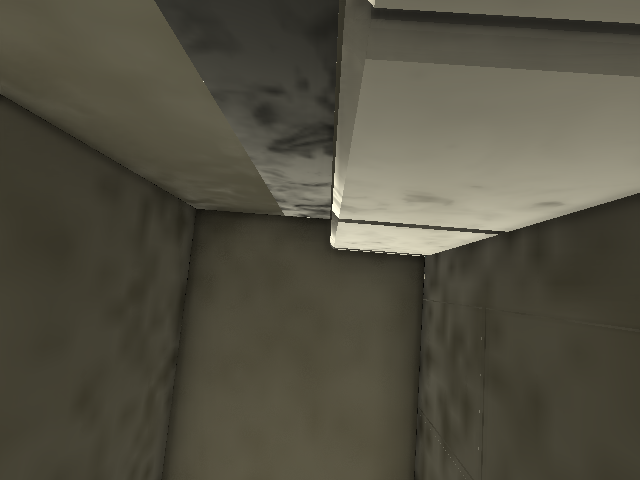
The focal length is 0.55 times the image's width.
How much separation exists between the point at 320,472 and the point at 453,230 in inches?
10.60

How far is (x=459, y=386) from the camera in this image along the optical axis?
0.799 ft

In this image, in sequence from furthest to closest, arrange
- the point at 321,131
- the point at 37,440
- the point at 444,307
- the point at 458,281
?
the point at 444,307 > the point at 458,281 > the point at 37,440 > the point at 321,131

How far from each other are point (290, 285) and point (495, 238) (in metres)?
0.20

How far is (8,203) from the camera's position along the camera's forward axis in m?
0.16

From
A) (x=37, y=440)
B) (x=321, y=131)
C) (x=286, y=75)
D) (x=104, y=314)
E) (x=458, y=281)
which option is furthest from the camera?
(x=458, y=281)

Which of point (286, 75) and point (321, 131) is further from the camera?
point (321, 131)

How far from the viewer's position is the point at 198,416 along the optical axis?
0.34 m

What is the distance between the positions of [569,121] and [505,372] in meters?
0.15

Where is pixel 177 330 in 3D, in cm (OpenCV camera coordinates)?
(-13.8, 8.7, 34.7)

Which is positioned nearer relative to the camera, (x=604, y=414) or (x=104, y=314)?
(x=604, y=414)

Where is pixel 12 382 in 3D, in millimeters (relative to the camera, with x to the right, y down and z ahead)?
(-141, 66, 165)

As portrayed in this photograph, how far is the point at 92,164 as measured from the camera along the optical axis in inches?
8.16

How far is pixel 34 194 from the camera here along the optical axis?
6.65 inches

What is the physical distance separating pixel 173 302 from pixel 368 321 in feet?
0.61

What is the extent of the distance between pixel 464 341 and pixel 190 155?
21.0 cm

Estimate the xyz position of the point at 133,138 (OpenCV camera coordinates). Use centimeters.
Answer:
(-9.6, -5.2, 18.6)

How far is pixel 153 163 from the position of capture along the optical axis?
226mm

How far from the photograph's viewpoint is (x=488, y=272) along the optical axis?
21.3cm

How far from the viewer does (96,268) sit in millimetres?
218

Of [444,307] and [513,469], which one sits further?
[444,307]

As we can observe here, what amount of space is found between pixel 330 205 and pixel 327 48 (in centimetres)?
20.1

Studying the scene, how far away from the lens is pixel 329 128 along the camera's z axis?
0.15m
